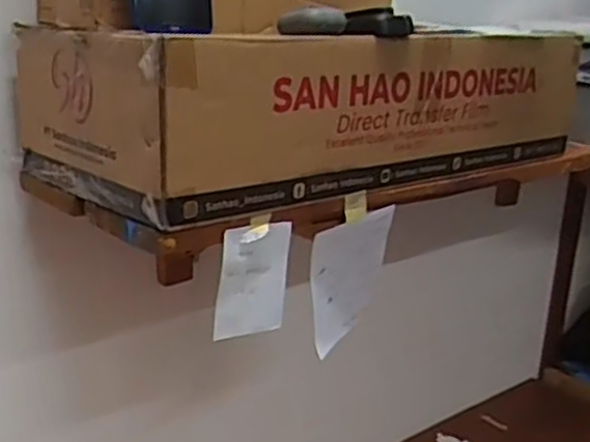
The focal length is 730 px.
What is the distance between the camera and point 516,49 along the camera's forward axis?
841 millimetres

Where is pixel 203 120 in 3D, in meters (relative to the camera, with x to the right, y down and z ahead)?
(-0.073, -0.081, 0.586)

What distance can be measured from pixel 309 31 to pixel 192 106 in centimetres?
14.4

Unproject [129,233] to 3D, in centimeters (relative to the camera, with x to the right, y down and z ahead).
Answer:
(-14.3, 1.1, 62.6)

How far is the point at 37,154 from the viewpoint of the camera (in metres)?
0.744

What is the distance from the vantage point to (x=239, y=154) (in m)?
0.618

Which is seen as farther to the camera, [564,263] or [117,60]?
[564,263]

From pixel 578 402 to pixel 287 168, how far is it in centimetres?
119.0

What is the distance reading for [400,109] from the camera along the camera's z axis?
738 mm

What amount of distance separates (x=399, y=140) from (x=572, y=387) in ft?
3.697

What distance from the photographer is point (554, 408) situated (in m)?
1.571

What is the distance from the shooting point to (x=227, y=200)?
2.042 ft

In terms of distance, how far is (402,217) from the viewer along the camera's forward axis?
138.6cm

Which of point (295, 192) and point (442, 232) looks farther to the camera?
point (442, 232)

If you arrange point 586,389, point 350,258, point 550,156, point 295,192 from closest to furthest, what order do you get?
point 295,192, point 350,258, point 550,156, point 586,389

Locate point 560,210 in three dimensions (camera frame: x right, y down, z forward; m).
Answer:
(0.547, -0.021, 1.550)

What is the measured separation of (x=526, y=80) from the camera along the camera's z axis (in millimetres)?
870

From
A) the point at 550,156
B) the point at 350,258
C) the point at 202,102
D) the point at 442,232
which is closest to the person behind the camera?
the point at 202,102

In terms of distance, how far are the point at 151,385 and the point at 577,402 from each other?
3.142 feet

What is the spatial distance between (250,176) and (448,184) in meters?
0.276

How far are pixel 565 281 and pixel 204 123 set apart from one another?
1.331 metres

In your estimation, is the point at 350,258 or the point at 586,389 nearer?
the point at 350,258

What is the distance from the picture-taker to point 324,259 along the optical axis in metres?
0.730
